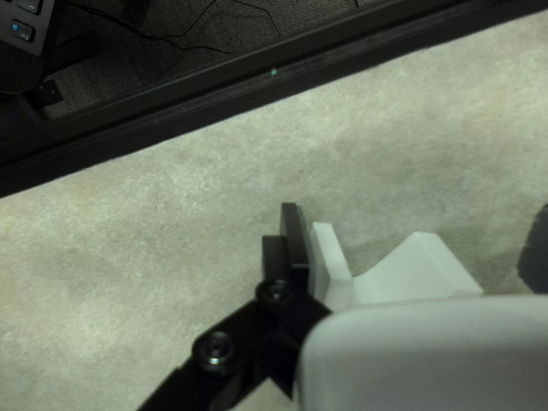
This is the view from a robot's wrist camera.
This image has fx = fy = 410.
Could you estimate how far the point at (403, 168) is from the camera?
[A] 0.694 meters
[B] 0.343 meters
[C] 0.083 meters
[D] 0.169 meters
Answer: D
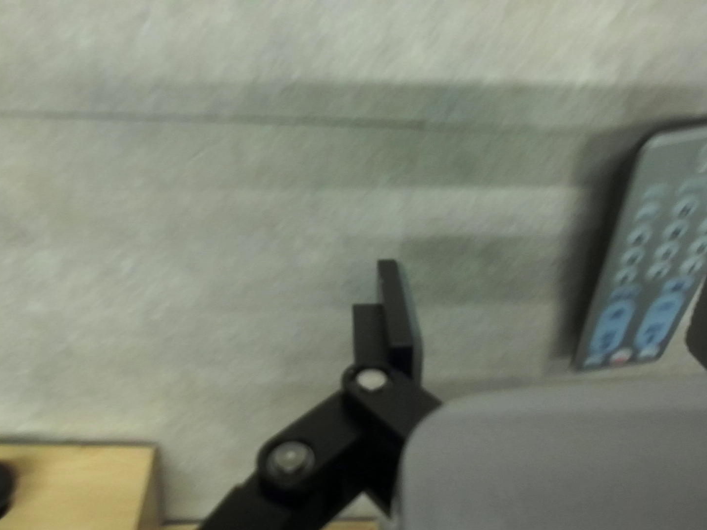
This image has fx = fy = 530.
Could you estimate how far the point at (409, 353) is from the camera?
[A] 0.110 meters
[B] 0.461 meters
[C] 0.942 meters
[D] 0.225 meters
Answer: A
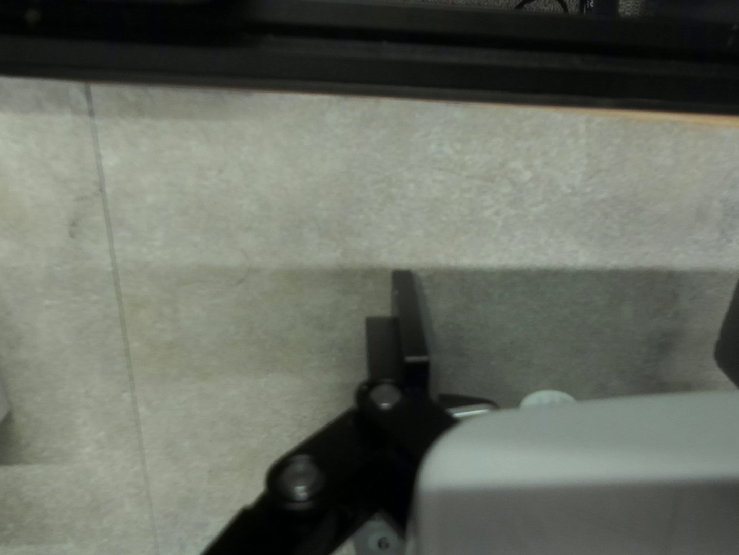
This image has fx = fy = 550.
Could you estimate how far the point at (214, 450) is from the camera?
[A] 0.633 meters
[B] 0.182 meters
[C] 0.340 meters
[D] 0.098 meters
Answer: B
